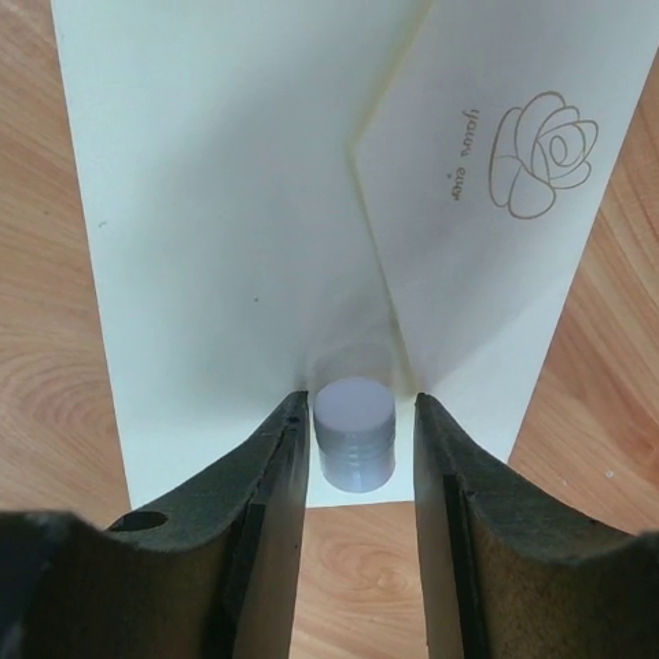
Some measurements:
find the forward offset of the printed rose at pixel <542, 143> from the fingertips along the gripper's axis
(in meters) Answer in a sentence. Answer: The approach-axis offset between the TCP and the printed rose at pixel <542, 143> is 0.030 meters.
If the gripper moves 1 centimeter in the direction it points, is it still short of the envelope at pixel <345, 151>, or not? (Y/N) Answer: Y
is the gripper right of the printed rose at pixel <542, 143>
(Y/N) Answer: N
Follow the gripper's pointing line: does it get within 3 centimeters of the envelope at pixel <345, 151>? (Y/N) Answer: N
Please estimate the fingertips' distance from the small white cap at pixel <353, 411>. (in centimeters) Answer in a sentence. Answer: The gap from the gripper tips to the small white cap at pixel <353, 411> is around 0.8 centimeters.
